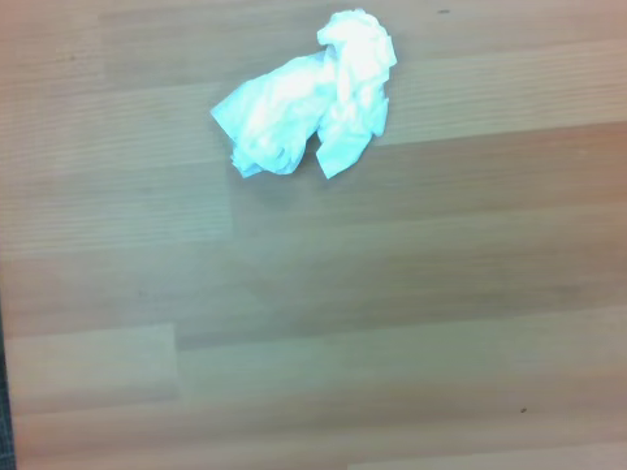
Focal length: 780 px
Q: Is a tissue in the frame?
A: Yes
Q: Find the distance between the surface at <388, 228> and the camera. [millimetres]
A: 429
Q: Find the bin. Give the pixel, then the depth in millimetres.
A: Not visible
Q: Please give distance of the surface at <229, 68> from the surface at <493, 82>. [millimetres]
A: 145
